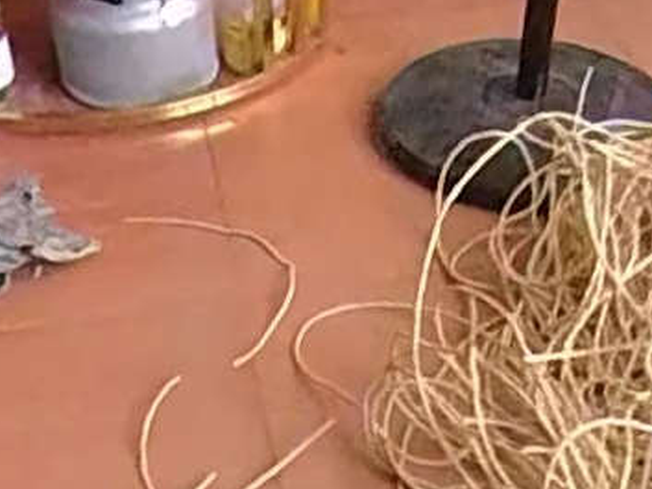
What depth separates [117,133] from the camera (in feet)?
4.59

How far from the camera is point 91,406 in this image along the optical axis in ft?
3.52

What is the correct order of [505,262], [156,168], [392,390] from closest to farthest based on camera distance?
[392,390] < [505,262] < [156,168]

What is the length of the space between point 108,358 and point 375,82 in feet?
1.73

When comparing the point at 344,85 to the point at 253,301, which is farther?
the point at 344,85

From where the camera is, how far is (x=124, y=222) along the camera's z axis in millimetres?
1261

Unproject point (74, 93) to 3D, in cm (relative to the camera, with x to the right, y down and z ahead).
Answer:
(-32.2, -19.4, 143.2)

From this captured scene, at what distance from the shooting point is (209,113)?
54.55 inches

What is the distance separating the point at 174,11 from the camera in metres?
1.33

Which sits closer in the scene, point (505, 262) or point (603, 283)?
point (603, 283)

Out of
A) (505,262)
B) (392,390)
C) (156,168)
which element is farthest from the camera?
(156,168)

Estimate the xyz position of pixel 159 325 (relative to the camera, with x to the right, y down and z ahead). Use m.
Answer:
(-0.171, 0.084, 1.144)

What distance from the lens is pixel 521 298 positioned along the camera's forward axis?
43.83 inches

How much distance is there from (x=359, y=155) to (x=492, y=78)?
186 millimetres

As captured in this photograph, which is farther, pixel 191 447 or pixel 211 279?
pixel 211 279

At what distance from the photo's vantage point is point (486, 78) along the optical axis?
1.36 m

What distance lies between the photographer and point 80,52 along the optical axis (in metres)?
1.41

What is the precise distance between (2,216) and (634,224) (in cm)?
68.3

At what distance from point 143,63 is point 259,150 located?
0.588ft

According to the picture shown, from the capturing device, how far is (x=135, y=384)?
109.2 centimetres

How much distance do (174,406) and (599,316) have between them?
40.3 centimetres

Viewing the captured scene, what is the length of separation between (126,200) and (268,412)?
0.38m

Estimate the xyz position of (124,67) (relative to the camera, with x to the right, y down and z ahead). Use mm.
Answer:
(-249, -219, 1385)
